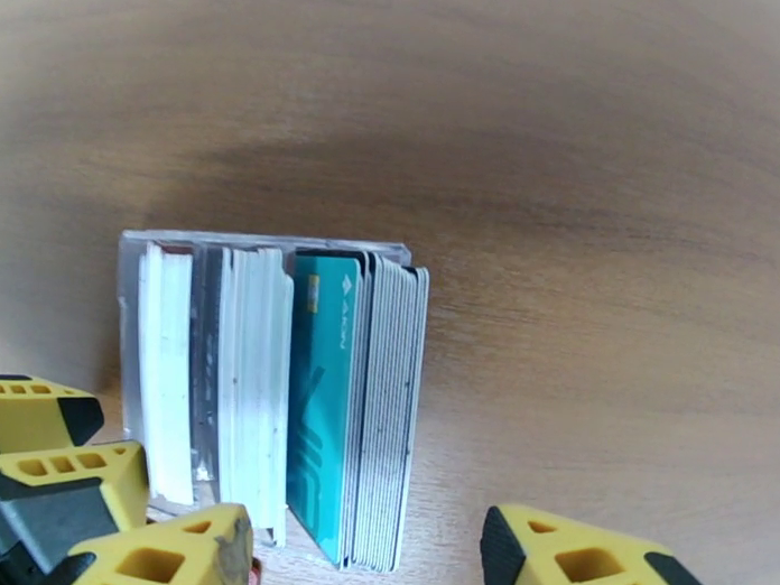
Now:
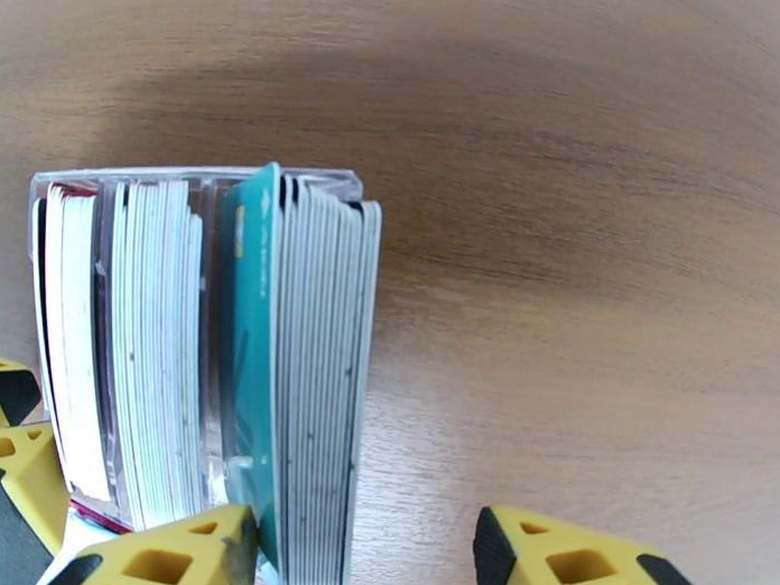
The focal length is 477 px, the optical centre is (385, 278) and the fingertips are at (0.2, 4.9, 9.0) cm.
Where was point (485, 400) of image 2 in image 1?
[493, 421]
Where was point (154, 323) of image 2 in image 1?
[254, 356]
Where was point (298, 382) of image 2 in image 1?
[372, 394]
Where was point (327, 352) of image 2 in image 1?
[393, 372]
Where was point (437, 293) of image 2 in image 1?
[453, 335]
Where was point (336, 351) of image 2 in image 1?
[398, 374]
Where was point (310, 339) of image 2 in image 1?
[381, 364]
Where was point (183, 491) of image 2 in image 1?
[270, 486]
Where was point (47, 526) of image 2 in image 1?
[131, 527]
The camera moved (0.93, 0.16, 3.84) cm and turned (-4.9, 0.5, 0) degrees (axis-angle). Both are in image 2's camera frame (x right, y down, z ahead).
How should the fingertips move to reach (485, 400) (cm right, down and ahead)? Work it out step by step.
In image 1: (493, 421)
Lens distortion: too large to triangulate
Estimated depth: about 16.0 cm
Right of the camera: about 3.5 cm
Down from the camera: about 4.3 cm
Offset = (right, down, depth) - fingertips = (3.5, 4.3, 16.0) - (0.2, 4.9, 9.0) = (3.3, -0.6, 7.0) cm
Between the fingers? no
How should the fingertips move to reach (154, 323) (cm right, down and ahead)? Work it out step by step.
In image 1: (254, 356)
Lens distortion: too large to triangulate
Estimated depth: about 9.1 cm
Right of the camera: about -4.9 cm
Down from the camera: about 0.9 cm
Offset = (right, down, depth) - fingertips = (-4.9, 0.9, 9.1) - (0.2, 4.9, 9.0) = (-5.1, -4.0, 0.1) cm
Between the fingers? no
